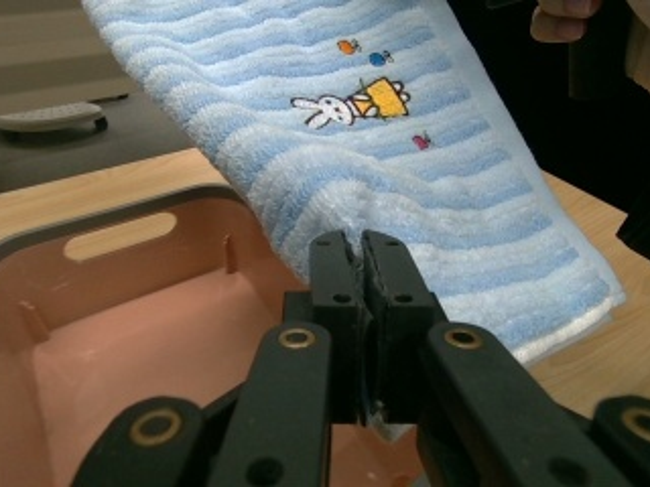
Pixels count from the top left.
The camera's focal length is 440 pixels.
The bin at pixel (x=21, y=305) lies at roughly 304mm from the camera.
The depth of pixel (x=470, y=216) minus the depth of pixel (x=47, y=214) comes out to -281mm.
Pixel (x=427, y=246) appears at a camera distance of 152mm.
